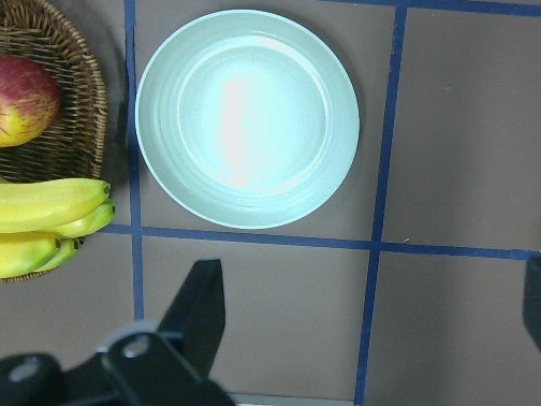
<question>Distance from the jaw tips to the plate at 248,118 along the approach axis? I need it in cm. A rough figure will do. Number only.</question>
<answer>30</answer>
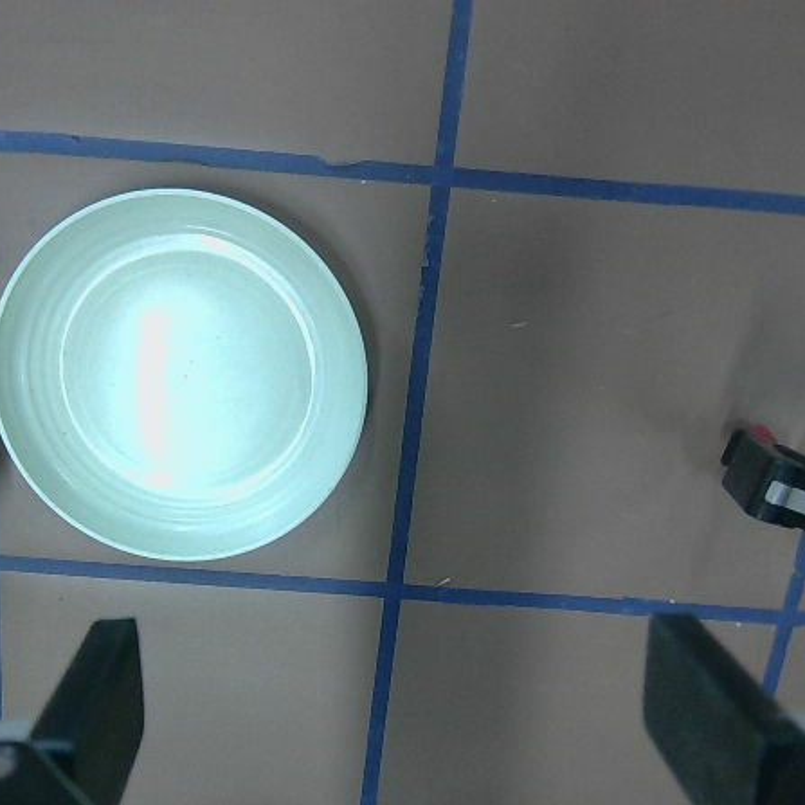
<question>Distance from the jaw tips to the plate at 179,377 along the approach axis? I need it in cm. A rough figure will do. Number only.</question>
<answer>30</answer>
